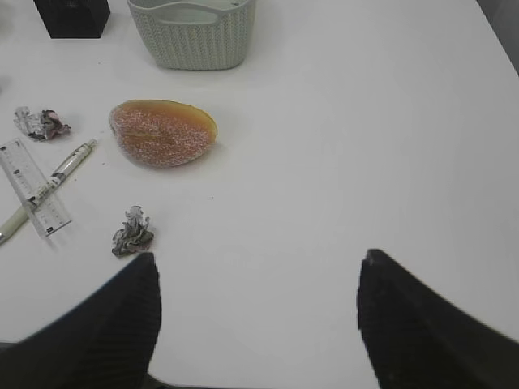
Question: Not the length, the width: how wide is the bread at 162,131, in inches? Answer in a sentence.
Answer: The width of the bread at 162,131 is 3 inches.

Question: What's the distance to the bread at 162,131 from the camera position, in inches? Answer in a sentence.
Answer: The distance between the lens and the bread at 162,131 is 15 inches.

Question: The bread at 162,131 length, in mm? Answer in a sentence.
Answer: The longest measurement of the bread at 162,131 is around 105 millimeters.

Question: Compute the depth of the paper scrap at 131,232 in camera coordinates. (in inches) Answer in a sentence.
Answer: Seen from the camera, the paper scrap at 131,232 lies at a depth of 14 inches.

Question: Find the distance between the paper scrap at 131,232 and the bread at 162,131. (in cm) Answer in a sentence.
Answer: The 3D distance between the paper scrap at 131,232 and the bread at 162,131 comes to 10 centimeters.

